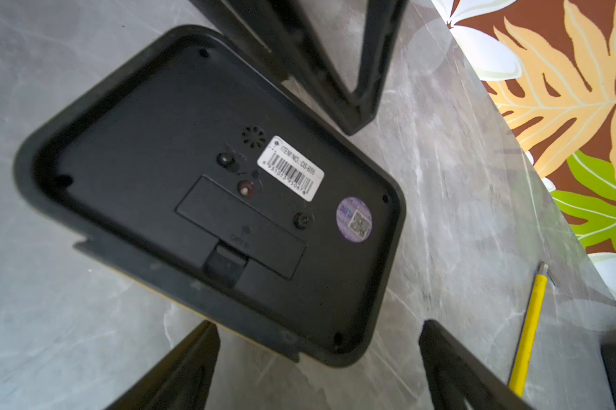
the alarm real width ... 101 mm.
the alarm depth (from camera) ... 101 mm.
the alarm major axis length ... 151 mm.
